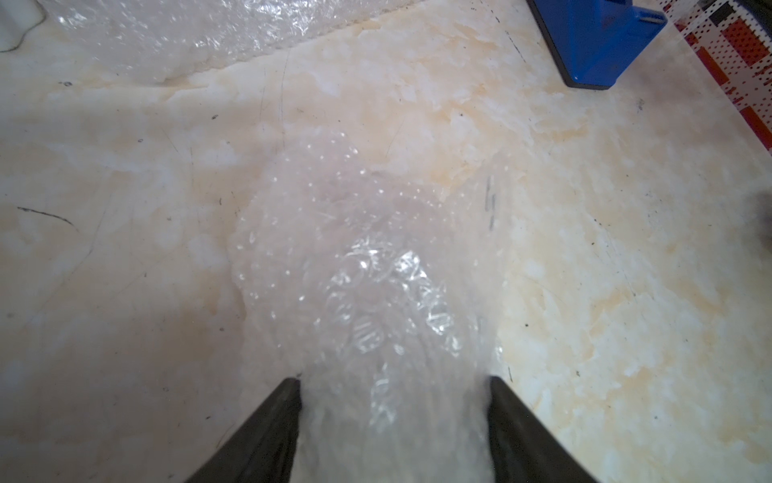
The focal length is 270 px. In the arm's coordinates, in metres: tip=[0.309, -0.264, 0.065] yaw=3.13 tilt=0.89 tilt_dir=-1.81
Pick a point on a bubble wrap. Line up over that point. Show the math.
Bubble wrap: at (210, 34)
Where the gripper would land: (362, 381)
Gap right in the image: about -0.103 m
Gap up in the image: about 0.178 m
Image right, in the arm's axes = (cos(yaw), sin(yaw)) = (cos(3.13), sin(3.13)) = (-1.000, 0.012)
Image up, in the arm's axes = (-sin(yaw), cos(yaw)) = (-0.012, -1.000)
Move = gap right * image right + gap up * image up = -0.103 * (-1.000, 0.012) + 0.178 * (-0.012, -1.000) = (0.101, -0.179) m
Goal = tip + move = (0.309, -0.264) + (0.101, -0.179) = (0.410, -0.443) m
Length of the move = sqrt(0.101^2 + (-0.179)^2) = 0.206 m
Lined up before the move (within 0.02 m)? 0.206 >= 0.02, so no
